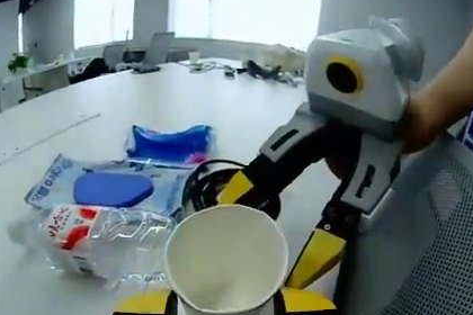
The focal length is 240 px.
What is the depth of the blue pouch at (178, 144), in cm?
37.3
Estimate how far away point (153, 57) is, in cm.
195.7
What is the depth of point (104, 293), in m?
0.174
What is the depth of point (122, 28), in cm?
269.3
